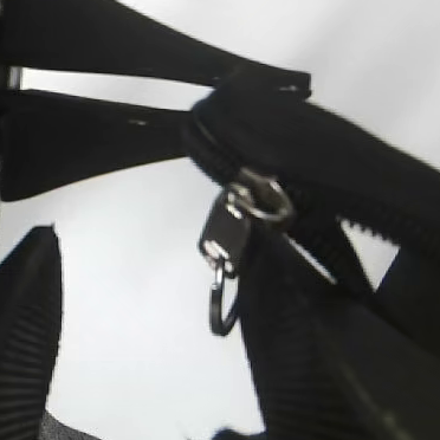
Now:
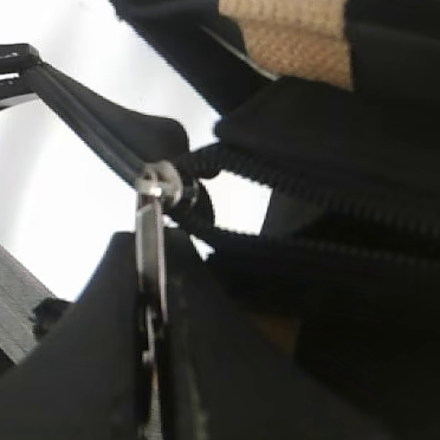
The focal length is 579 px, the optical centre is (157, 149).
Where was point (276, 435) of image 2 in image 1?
on the gripper
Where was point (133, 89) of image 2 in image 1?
hidden
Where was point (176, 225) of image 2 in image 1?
moved
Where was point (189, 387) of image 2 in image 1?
on the gripper
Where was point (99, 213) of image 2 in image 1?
[130, 286]
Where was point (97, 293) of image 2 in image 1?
on the gripper
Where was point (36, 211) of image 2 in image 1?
hidden
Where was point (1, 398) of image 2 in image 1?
on the gripper
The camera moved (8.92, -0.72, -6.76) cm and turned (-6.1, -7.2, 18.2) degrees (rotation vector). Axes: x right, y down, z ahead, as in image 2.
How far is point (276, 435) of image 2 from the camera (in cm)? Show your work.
Match in image 1: it moves with the camera, so can't triangulate
Depth by eye ≈ 5.6 cm
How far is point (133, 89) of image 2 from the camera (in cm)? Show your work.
Match in image 1: hidden, so can't triangulate
Depth by eye ≈ 39.5 cm
